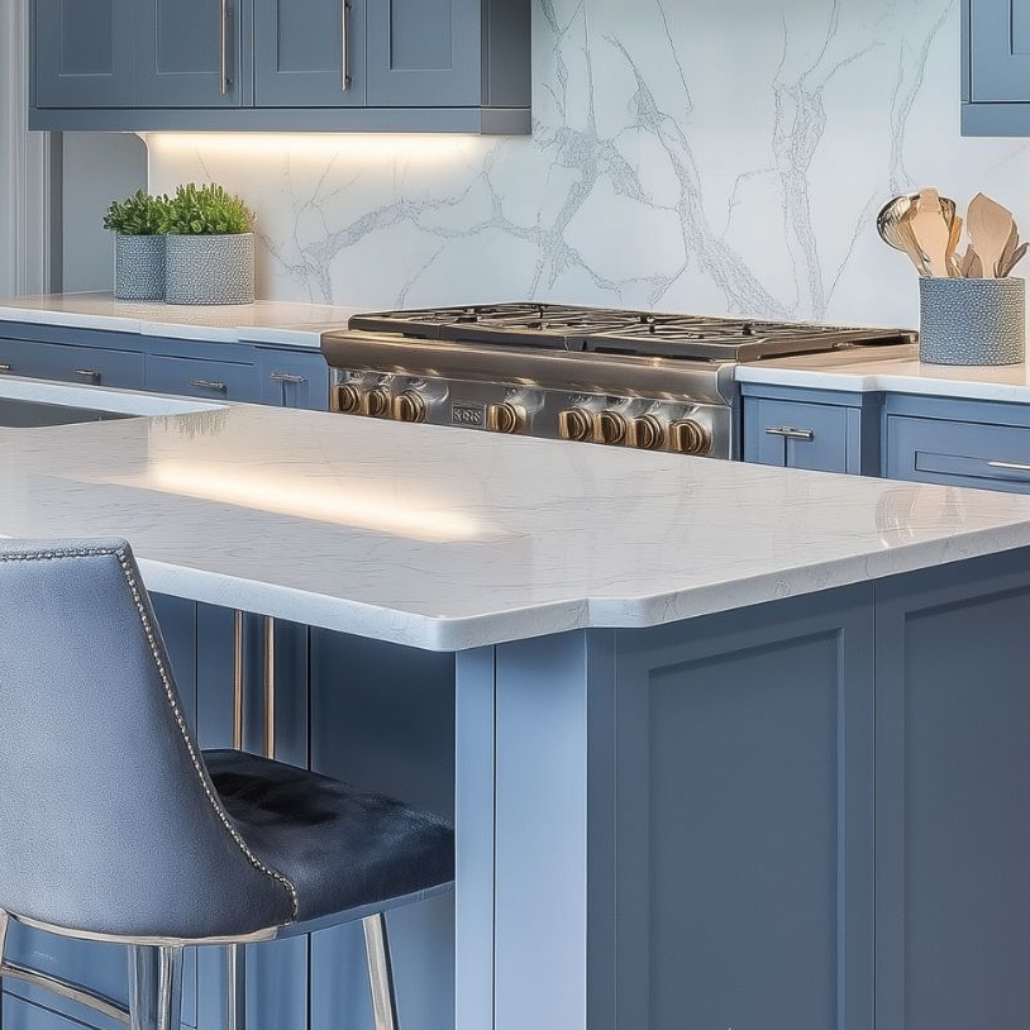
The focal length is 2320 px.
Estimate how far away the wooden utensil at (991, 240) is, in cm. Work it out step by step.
Edge pixels: (984, 194), (997, 277)
True size ≈ 14.3 cm
Size in pixels = √((997 − 984)² + (277 − 194)²) = 84 px
Distance from the camera = focal length × true size ÷ size in pixels = 2320 × 14.3 ÷ 84 = 395.0 cm
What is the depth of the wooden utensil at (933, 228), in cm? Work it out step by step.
Edge pixels: (932, 188), (932, 278)
True size ≈ 15.3 cm
Size in pixels = 278 − 188 = 90 px
Distance from the camera = focal length × true size ÷ size in pixels = 2320 × 15.3 ÷ 90 = 394.4 cm
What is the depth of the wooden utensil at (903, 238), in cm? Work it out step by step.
Edge pixels: (913, 193), (920, 273)
True size ≈ 14.0 cm
Size in pixels = √((920 − 913)² + (273 − 193)²) = 80 px
Distance from the camera = focal length × true size ÷ size in pixels = 2320 × 14.0 ÷ 80 = 406.0 cm
